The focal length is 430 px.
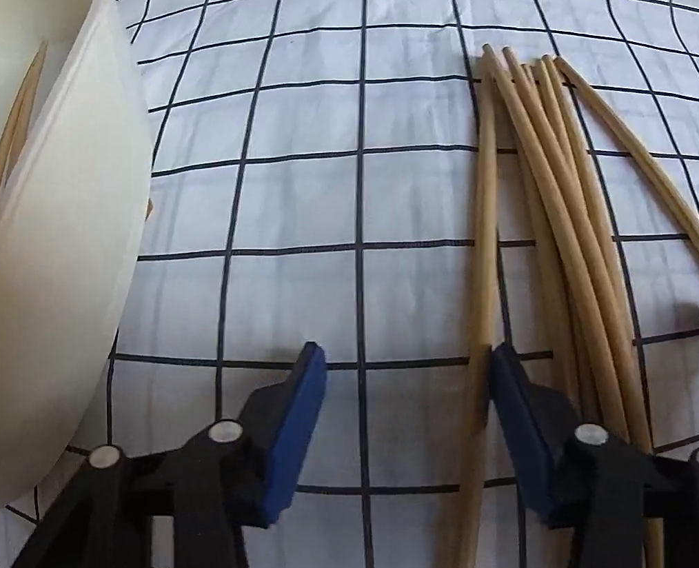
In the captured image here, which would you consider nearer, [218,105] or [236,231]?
[236,231]

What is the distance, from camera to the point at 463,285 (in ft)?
0.428

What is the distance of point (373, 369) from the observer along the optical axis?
126 millimetres

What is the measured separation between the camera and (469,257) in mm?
133

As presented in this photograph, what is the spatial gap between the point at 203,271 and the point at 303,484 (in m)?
0.079

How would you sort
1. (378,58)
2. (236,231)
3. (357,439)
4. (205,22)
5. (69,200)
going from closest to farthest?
(69,200) < (357,439) < (236,231) < (378,58) < (205,22)

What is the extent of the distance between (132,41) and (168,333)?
0.598 ft

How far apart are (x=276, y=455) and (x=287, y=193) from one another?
98 millimetres

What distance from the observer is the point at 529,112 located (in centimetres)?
14.4

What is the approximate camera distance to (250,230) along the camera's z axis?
14.7cm

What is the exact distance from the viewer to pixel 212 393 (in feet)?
0.426

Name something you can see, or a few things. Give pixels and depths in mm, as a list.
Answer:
- checked cloth (299, 116): 161 mm
- white tub (65, 226): 90 mm

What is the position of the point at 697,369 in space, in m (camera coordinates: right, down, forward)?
(0.120, 0.034, 0.109)

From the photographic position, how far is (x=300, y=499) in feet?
0.380

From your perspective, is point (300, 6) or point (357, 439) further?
point (300, 6)

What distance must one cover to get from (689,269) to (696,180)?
0.045 metres

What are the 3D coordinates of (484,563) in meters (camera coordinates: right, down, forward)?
(0.037, 0.086, 0.103)

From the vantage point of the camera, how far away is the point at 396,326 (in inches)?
5.09
